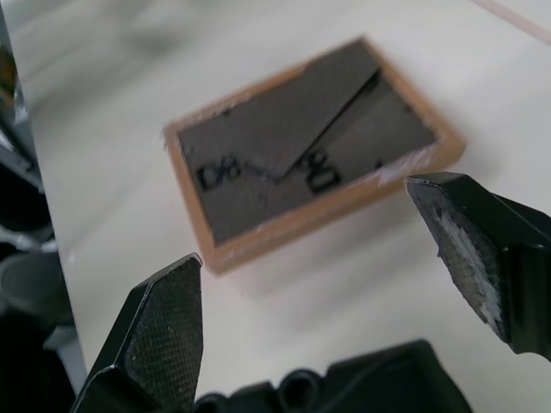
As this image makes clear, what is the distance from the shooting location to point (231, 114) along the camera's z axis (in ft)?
0.66

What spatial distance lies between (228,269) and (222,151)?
6.6cm

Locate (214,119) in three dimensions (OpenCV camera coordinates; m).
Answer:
(-0.034, -0.052, 0.203)

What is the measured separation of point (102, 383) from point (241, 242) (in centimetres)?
11.0

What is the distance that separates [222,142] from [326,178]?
0.06 metres

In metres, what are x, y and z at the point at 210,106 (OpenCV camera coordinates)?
(-0.038, -0.063, 0.212)

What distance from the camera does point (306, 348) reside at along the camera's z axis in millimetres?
163

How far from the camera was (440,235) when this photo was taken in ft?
0.29

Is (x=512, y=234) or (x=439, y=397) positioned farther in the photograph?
(x=512, y=234)

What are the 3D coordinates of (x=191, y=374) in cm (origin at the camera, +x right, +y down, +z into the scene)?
(-2.0, 4.1, 8.3)

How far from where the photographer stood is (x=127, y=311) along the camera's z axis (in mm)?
75

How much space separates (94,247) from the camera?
0.20 m

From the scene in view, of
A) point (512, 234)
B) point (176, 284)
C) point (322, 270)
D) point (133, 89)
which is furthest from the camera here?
point (133, 89)

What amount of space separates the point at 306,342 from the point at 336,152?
0.10 metres

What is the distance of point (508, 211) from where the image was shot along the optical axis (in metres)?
0.07

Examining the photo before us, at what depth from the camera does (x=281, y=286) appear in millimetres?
171

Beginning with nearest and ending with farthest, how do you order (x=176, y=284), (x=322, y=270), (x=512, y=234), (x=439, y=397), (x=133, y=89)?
(x=439, y=397), (x=512, y=234), (x=176, y=284), (x=322, y=270), (x=133, y=89)

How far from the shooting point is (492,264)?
6.6 centimetres

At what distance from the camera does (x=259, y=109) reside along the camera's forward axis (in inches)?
7.84

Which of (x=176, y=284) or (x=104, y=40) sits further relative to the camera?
(x=104, y=40)

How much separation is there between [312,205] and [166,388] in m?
0.12

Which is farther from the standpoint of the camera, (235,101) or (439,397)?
(235,101)
